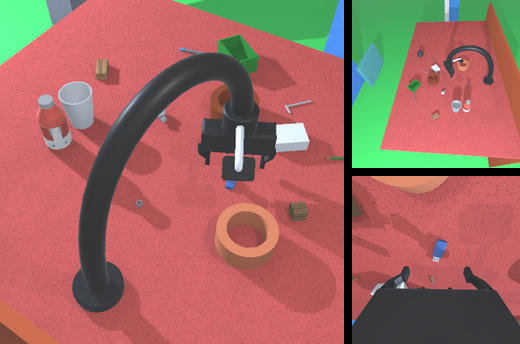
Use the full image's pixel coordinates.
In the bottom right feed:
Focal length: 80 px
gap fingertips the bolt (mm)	51
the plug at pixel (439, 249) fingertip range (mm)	39
